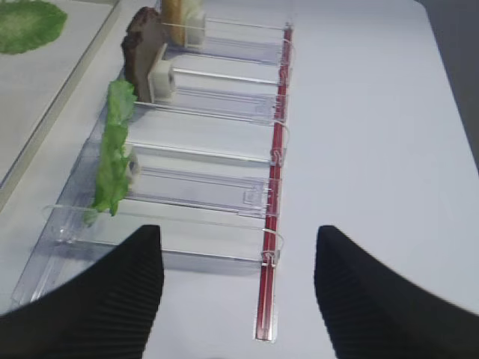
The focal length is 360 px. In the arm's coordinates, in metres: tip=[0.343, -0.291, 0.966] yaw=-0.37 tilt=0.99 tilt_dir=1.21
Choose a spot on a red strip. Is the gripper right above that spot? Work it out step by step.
Red strip: pixel (266, 280)
Going straight down, the gripper lands at: (240, 341)
Error right in the picture ≈ 0.021 m
Error up in the picture ≈ 0.043 m
Picture right, in the arm's axes = (cos(yaw), sin(yaw)) = (cos(-0.37), sin(-0.37)) = (0.932, -0.362)
Picture up, in the arm's axes = (-sin(yaw), cos(yaw)) = (0.362, 0.932)
Move = error right * picture right + error up * picture up = 0.021 * (0.932, -0.362) + 0.043 * (0.362, 0.932) = (0.035, 0.032) m
Goal = tip + move = (0.343, -0.291) + (0.035, 0.032) = (0.378, -0.259) m
Length of the move = sqrt(0.035^2 + 0.032^2) = 0.047 m
Lined up (within 0.02 m)? 0.047 >= 0.02, so no
